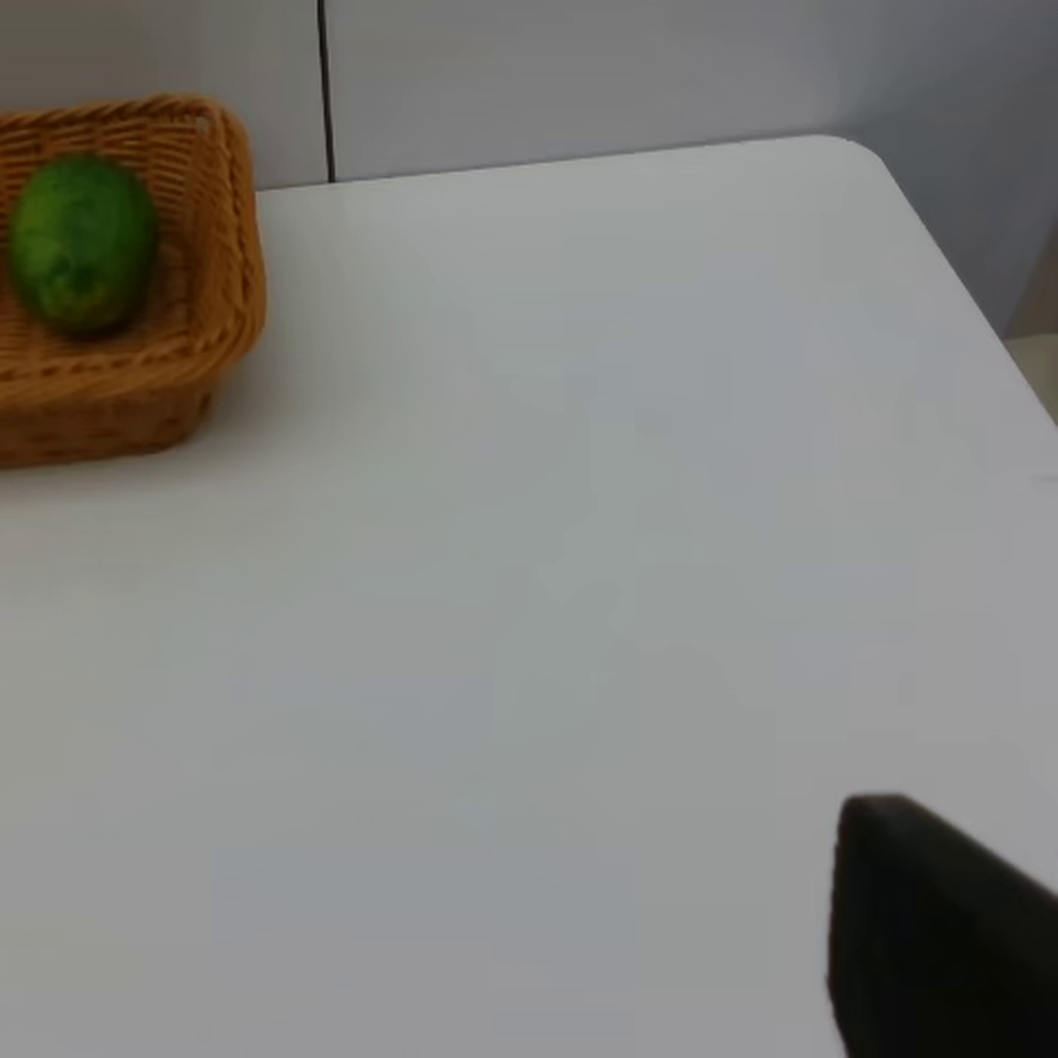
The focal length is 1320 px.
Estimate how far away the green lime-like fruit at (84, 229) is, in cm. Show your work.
Physical size ≈ 6.6 cm
Edge pixels: (84, 155), (84, 333)
Apparent size = 333 - 155 = 178 px
Distance = focal length * physical size / apparent size = 1320 * 6.6 / 178 = 48.9 cm
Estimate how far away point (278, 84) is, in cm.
57.9
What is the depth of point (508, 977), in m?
0.36
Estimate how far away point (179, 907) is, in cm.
37.7
